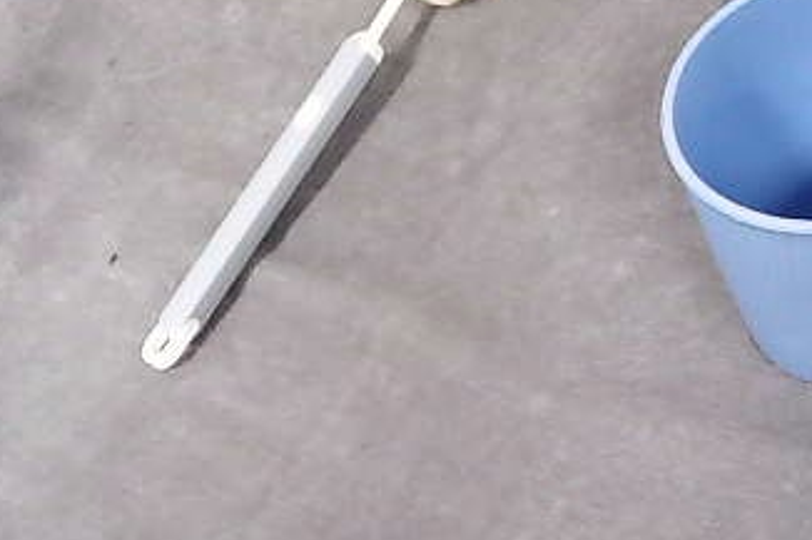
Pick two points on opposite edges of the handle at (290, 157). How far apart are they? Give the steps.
Actual size ≈ 16.5 cm
Edge pixels: (152, 365), (370, 38)
Apparent size = √((370 − 152)² + (365 − 38)²) = 393 px
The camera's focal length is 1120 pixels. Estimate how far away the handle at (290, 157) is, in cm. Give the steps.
Depth = focal length × actual size / apparent size = 1120 × 16.5 / 393 = 47.0 cm
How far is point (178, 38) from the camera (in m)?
0.537
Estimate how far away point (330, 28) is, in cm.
50.4
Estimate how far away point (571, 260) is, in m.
0.411
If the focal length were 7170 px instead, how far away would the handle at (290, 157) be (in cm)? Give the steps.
Depth = focal length × actual size / apparent size = 7170 × 16.5 / 393 = 301.0 cm
